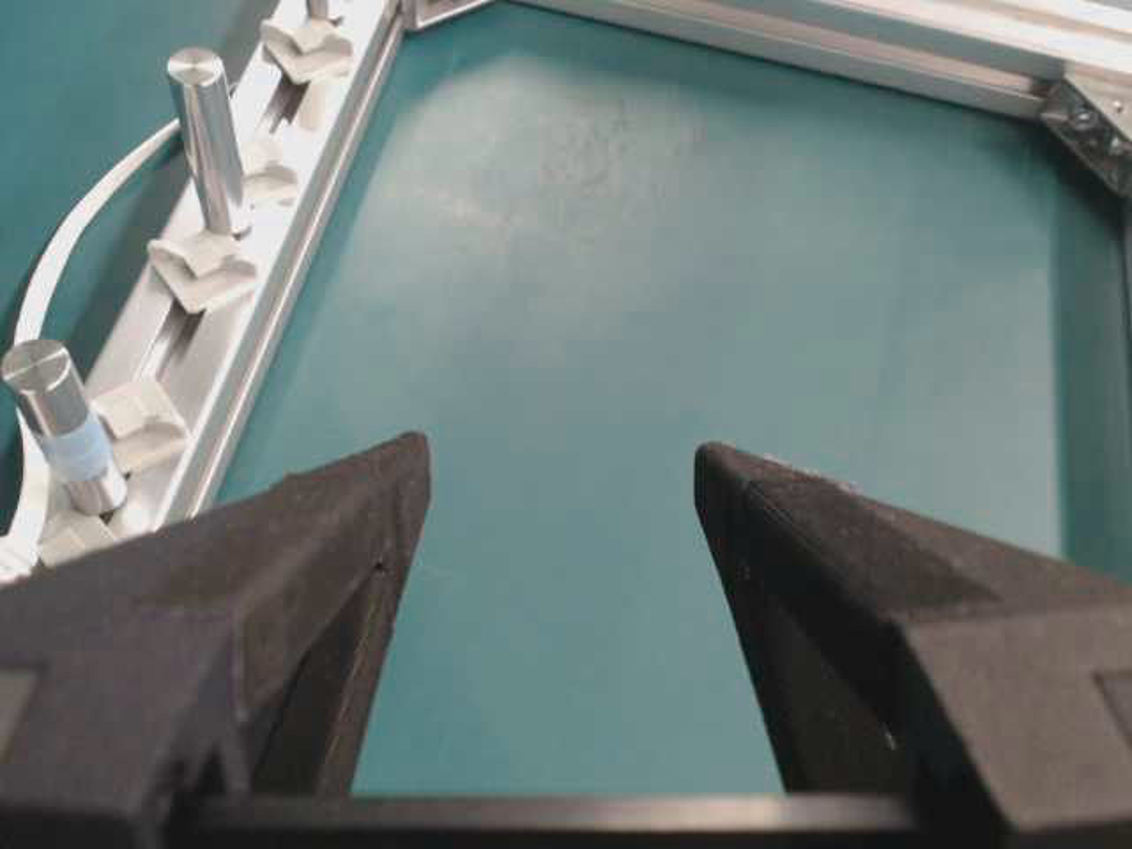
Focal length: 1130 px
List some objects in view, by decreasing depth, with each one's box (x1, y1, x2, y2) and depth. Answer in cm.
- white plastic holder: [260, 18, 354, 85], 30.9 cm
- aluminum profile rail: [88, 0, 402, 538], 26.3 cm
- silver metal cylinder: [168, 48, 249, 235], 23.8 cm
- silver metal cylinder: [0, 340, 127, 515], 20.0 cm

